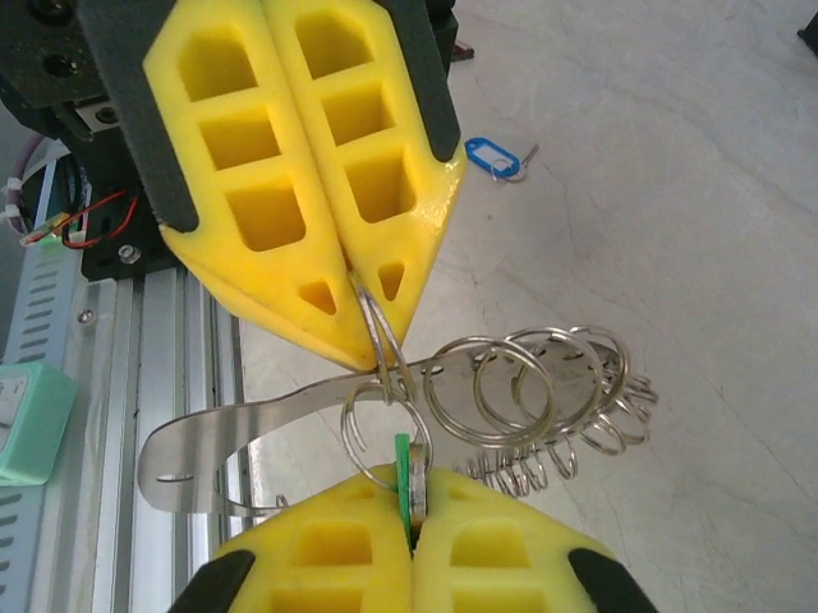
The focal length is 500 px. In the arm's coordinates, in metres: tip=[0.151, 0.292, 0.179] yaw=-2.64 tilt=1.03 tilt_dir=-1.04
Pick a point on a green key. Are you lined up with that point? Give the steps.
Green key: pixel (403, 474)
Where the gripper would land if lowered vertically: (426, 575)
Offset right in the picture ≈ -0.001 m
Offset up in the picture ≈ 0.000 m
Picture right, in the arm's axes = (cos(yaw), sin(yaw)) = (cos(-2.64), sin(-2.64)) = (-0.877, -0.481)
Picture up, in the arm's axes = (-sin(yaw), cos(yaw)) = (0.481, -0.877)
Move = offset right × picture right + offset up × picture up = -0.001 × (-0.877, -0.481) + 0.000 × (0.481, -0.877) = (0.001, 0.000) m
New position = tip + move = (0.151, 0.292) + (0.001, 0.000) = (0.152, 0.292) m
Length of the move = √(0.001² + 0.000²) = 0.001 m
Lined up (within 0.02 m)? 0.001 < 0.02, so yes
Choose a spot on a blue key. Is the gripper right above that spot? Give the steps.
Blue key: pixel (492, 156)
Where the gripper would land if lowered vertically: (426, 575)
Offset right in the picture ≈ 0.057 m
Offset up in the picture ≈ 0.272 m
Picture right, in the arm's axes = (cos(yaw), sin(yaw)) = (cos(-2.64), sin(-2.64)) = (-0.877, -0.481)
Picture up, in the arm's axes = (-sin(yaw), cos(yaw)) = (0.481, -0.877)
Move = offset right × picture right + offset up × picture up = 0.057 × (-0.877, -0.481) + 0.272 × (0.481, -0.877) = (0.081, -0.266) m
New position = tip + move = (0.151, 0.292) + (0.081, -0.266) = (0.232, 0.026) m
Length of the move = √(0.081² + (-0.266)²) = 0.278 m
Lined up (within 0.02 m)? 0.278 ≥ 0.02, so no
